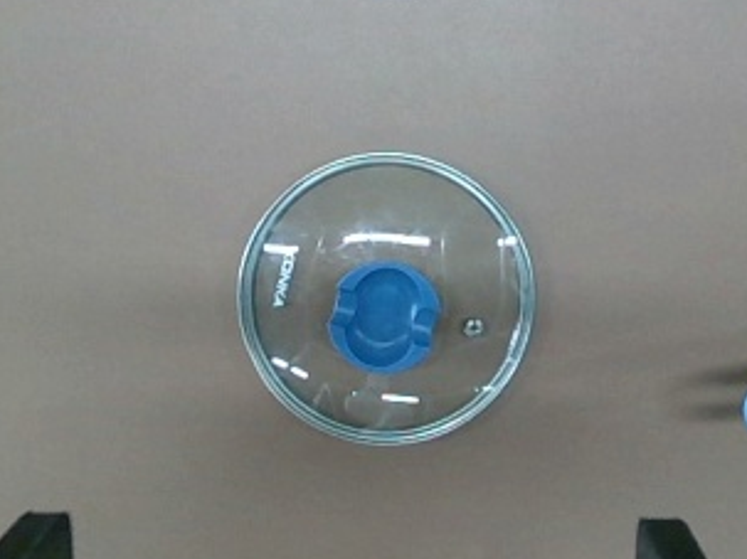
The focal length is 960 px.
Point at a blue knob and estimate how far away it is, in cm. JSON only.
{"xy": [388, 301], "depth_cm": 54.3}
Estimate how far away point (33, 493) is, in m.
0.582
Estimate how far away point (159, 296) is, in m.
0.570
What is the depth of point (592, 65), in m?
0.555
